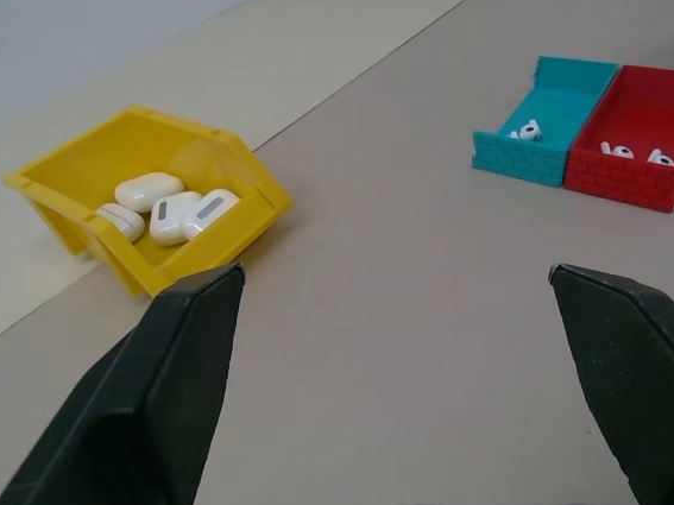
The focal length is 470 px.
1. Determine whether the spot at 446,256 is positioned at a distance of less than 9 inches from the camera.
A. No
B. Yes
A.
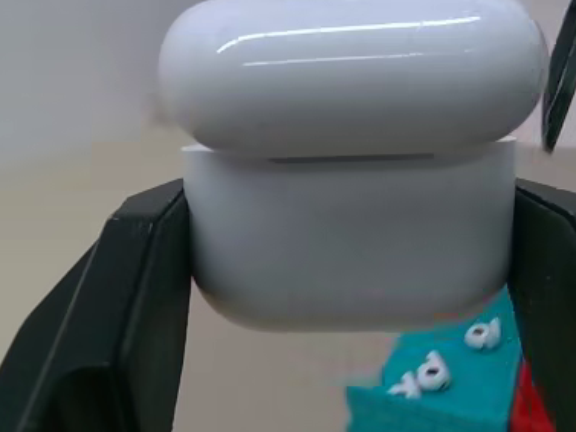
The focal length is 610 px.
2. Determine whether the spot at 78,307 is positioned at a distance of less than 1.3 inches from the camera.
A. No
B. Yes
A.
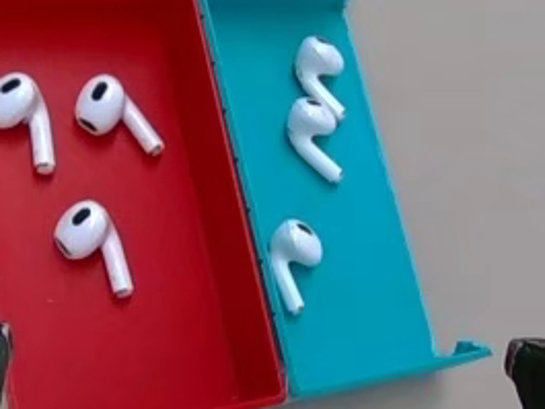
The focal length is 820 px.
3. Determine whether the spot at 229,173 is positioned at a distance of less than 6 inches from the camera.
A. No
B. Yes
A.
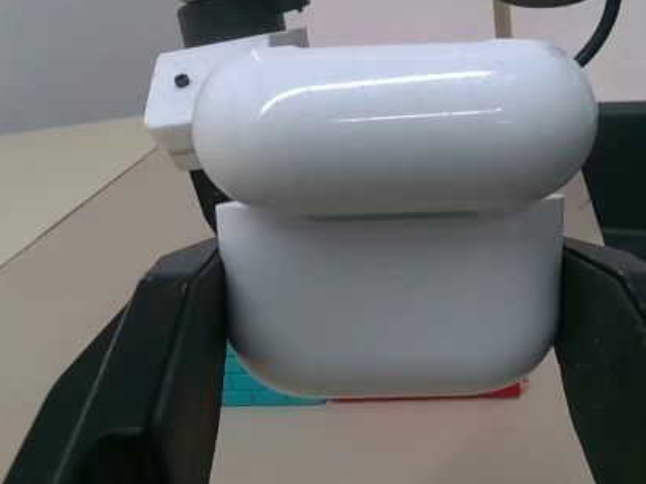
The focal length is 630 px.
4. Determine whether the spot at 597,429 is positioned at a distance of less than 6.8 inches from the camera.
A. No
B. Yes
B.
